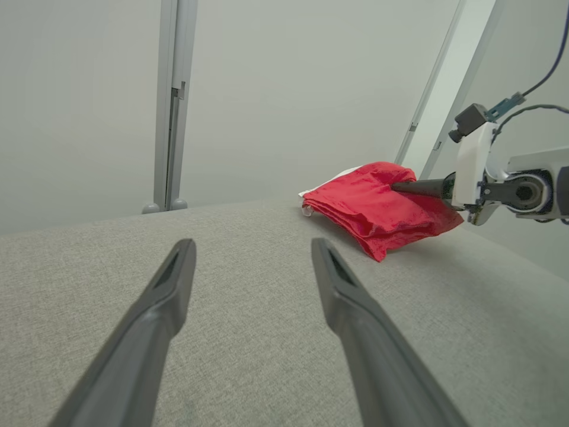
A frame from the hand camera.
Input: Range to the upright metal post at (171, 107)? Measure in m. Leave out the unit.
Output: 0.587
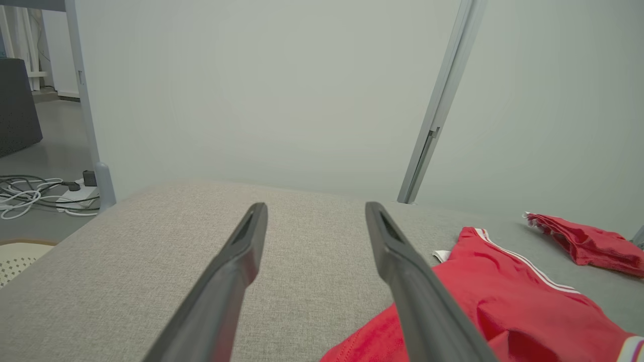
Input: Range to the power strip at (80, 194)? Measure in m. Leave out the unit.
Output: 0.980
